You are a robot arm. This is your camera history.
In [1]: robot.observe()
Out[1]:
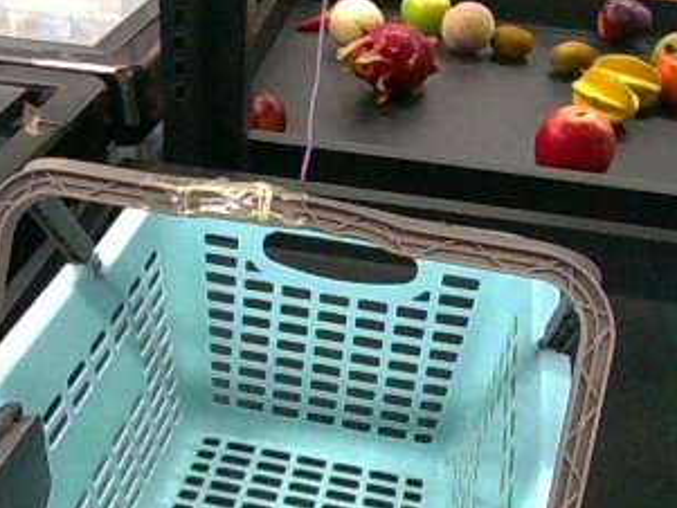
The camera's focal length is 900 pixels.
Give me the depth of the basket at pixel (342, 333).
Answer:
25.6 inches.
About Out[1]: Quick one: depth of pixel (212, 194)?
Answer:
15.2 inches from the camera.
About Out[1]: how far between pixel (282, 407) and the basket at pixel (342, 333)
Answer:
They're about 3.4 inches apart.
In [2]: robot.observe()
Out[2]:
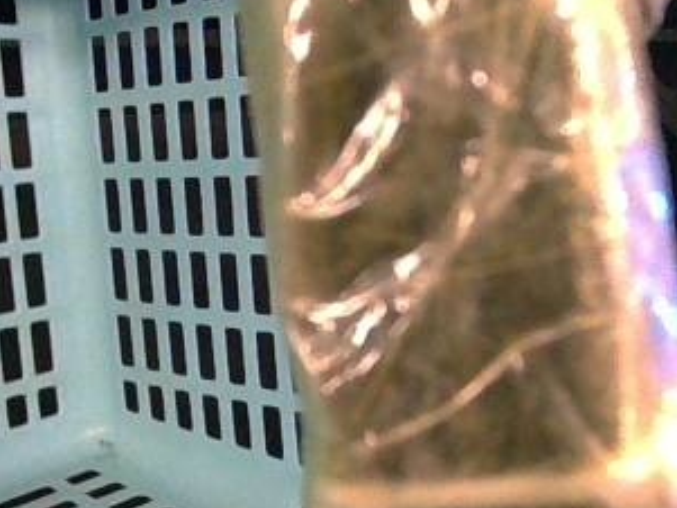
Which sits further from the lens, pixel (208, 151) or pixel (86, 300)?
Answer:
Pixel (86, 300) sits farther back.
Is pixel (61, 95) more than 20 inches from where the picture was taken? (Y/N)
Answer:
N
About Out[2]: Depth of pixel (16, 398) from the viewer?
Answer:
About 14.1 inches.
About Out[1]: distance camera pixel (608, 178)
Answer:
It's about 38.8 inches away.
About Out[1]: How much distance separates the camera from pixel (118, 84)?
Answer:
That's 35.4 inches.
